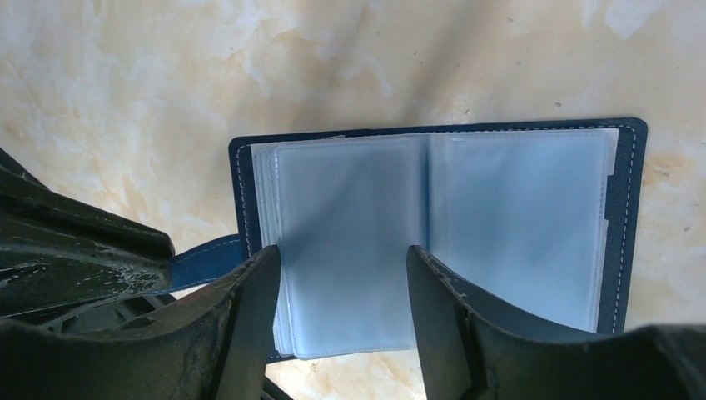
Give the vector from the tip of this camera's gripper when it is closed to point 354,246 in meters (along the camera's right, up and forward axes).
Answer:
(0.004, 0.002, 0.001)

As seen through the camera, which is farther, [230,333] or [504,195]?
[504,195]

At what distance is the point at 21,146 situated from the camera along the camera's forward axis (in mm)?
259

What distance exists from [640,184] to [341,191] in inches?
4.33

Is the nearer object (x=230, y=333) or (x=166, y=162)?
(x=230, y=333)

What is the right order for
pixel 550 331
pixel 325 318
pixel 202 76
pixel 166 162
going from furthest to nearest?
pixel 166 162, pixel 202 76, pixel 325 318, pixel 550 331

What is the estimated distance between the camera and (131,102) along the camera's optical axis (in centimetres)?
21.0

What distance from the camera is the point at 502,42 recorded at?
135mm

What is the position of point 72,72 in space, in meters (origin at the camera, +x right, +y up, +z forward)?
(-0.176, 0.081, 0.222)

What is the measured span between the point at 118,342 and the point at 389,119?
0.133 meters

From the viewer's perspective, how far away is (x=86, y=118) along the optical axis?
22.7 cm

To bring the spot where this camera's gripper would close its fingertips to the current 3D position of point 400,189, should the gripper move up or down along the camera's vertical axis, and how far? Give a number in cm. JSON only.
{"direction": "up", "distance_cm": 2.6}

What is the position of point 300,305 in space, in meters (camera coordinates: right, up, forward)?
(-0.023, -0.044, 0.155)

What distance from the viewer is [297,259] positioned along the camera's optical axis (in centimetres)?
15.1

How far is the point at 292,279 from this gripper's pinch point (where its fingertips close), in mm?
25

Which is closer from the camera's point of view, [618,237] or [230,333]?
[230,333]

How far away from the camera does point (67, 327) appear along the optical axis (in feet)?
0.914

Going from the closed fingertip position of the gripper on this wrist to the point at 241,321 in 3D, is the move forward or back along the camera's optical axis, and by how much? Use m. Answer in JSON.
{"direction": "back", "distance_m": 0.058}

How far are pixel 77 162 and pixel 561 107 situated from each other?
284 millimetres

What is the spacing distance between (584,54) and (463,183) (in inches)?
2.42

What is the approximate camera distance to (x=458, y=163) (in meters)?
0.140

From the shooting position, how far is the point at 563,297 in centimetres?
13.8

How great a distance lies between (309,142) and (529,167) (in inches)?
3.32

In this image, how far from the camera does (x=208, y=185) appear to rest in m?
0.203

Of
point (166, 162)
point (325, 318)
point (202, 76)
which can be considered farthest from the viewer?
point (166, 162)

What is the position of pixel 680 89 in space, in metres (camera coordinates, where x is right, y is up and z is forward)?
(0.109, 0.038, 0.119)

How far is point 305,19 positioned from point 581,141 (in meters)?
0.124
